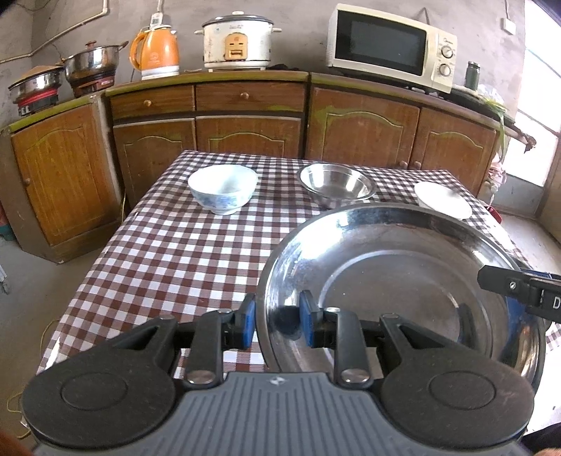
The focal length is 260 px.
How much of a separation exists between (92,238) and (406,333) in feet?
4.160

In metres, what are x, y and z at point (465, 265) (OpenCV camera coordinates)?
(0.154, 0.023, 0.176)

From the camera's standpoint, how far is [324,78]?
69.4cm

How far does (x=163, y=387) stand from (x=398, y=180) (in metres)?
0.735

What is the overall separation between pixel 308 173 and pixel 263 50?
24.35 inches

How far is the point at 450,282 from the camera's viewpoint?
0.576 feet

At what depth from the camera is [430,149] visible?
785 mm

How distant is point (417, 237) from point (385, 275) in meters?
0.049

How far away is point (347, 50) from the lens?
0.686 meters

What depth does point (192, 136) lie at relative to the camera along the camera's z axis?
33.11 inches

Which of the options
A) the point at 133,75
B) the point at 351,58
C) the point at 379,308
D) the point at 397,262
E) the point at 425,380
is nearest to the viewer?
the point at 425,380

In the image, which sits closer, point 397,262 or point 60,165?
point 397,262

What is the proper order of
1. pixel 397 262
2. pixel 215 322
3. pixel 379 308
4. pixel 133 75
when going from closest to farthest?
pixel 215 322
pixel 379 308
pixel 397 262
pixel 133 75

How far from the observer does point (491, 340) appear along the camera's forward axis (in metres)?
0.130

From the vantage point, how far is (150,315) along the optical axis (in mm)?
298

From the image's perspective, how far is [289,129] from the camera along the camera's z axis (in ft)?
2.693

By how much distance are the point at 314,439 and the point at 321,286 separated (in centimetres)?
14.3

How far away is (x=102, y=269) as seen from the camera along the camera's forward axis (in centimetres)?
33.8

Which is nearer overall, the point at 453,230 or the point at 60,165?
the point at 453,230

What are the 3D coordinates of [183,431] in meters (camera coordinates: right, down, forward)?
(-0.019, 0.039, 0.039)

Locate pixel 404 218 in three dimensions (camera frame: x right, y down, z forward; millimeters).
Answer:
(107, -17, 205)

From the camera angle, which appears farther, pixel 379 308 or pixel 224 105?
pixel 224 105

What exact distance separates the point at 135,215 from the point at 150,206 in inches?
1.67
